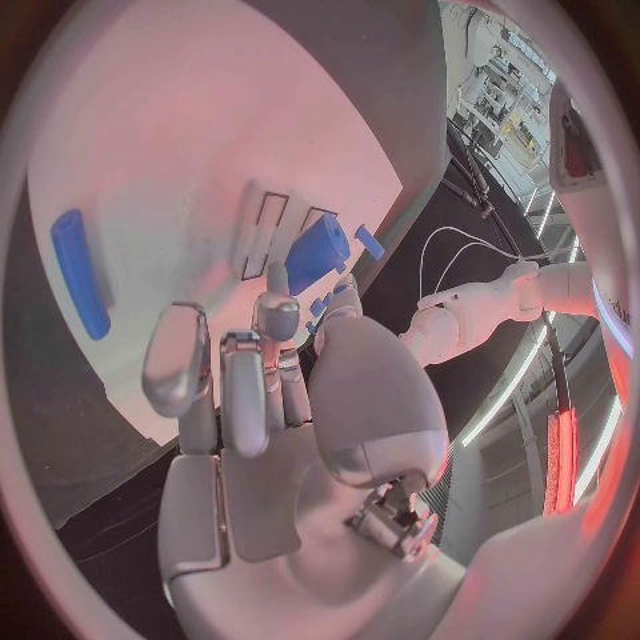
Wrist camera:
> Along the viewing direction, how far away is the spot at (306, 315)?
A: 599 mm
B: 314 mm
B
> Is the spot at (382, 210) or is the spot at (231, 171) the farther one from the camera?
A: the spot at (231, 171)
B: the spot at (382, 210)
B
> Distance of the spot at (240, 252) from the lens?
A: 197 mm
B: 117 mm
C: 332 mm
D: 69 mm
B
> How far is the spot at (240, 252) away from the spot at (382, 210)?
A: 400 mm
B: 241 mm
B
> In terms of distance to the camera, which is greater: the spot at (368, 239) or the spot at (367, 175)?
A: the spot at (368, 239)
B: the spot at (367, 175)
A
